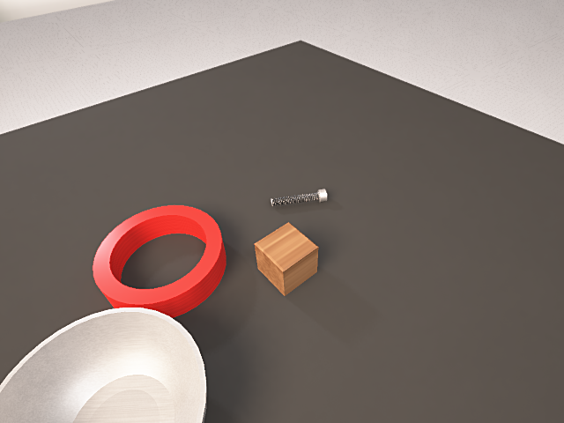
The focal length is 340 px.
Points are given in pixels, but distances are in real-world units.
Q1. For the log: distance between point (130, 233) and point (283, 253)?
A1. 5.4 in.

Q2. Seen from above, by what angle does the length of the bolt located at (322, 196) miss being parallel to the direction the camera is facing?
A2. 84 degrees.

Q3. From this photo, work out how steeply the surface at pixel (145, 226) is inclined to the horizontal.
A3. 90 degrees.

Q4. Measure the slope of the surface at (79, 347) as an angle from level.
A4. 67 degrees.

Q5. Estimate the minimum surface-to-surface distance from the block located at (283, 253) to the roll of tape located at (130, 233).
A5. 1.1 in.

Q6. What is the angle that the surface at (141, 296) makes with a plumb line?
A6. 90 degrees.

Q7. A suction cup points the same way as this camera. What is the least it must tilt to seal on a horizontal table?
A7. 45 degrees.

